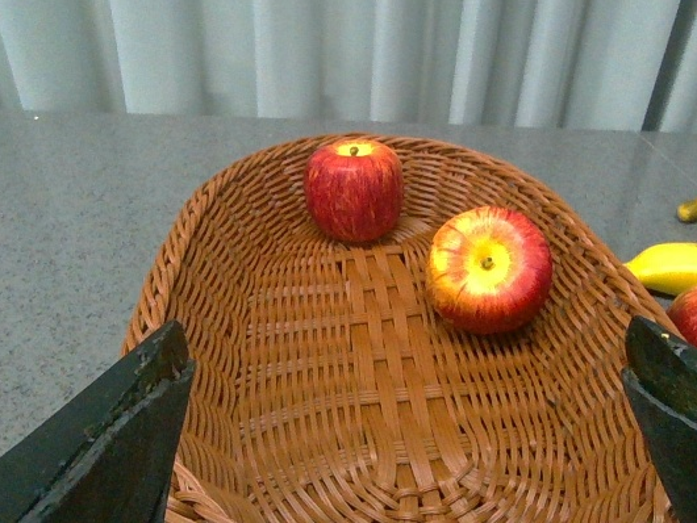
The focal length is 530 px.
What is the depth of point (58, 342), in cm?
30.6
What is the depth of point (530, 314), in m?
0.274
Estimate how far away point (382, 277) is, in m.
0.345
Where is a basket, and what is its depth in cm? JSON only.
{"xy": [342, 405], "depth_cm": 25.6}
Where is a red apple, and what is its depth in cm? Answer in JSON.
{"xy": [354, 175], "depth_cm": 33.8}
